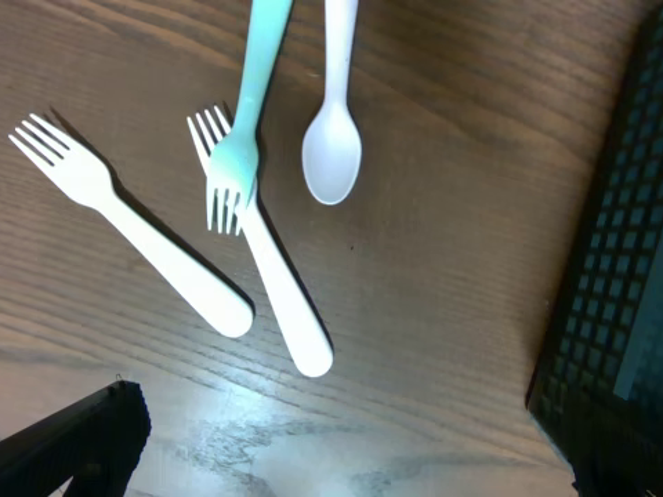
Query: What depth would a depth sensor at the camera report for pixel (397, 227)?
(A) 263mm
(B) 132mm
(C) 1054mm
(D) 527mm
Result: A
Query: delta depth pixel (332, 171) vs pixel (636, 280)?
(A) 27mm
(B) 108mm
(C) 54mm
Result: C
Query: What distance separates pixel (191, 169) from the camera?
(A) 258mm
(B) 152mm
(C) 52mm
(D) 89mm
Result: A
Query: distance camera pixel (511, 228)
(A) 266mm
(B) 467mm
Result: A
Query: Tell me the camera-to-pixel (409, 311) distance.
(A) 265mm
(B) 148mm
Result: A
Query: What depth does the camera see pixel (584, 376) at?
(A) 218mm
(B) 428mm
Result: A
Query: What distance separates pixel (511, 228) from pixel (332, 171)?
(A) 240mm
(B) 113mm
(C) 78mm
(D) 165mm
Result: B
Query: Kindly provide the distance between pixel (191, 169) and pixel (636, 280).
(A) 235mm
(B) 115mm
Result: A
